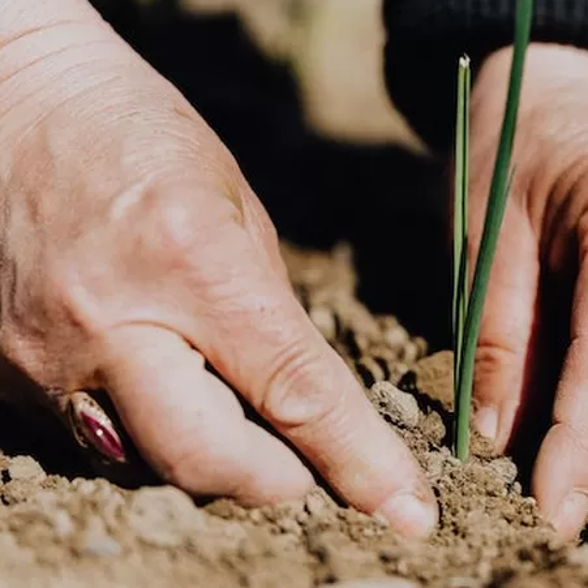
Camera distance of the ring near (94, 428) in centimeters?
=> 43.9 centimetres
Camera distance of the green leaf blade near (462, 210) in centimeters?
=> 46.4 centimetres
Camera distance of the spot at pixel (514, 361) in centimeters?
=> 50.7 centimetres
